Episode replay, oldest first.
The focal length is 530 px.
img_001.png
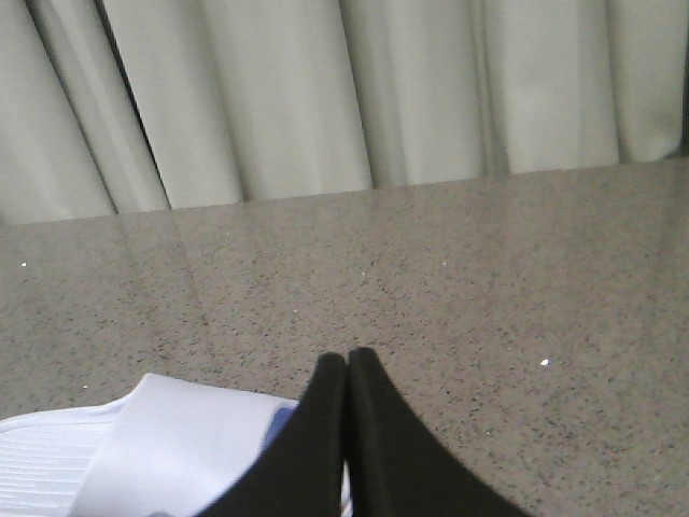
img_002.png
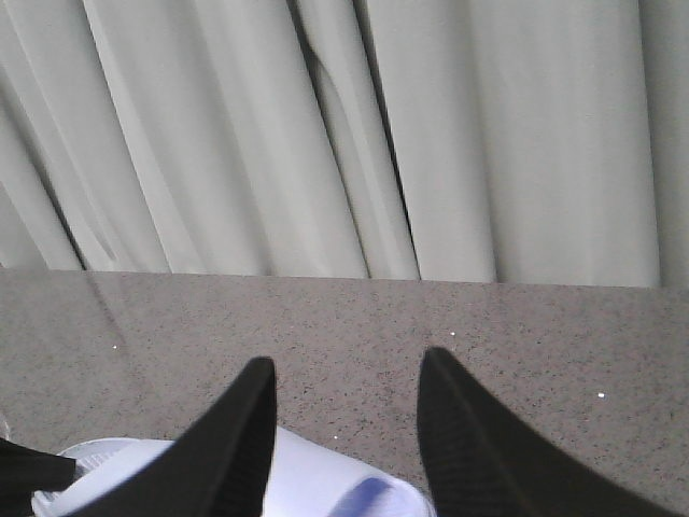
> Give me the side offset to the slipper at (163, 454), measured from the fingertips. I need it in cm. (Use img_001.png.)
8.8 centimeters left
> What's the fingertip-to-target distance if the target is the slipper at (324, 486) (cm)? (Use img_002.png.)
20.9 centimeters
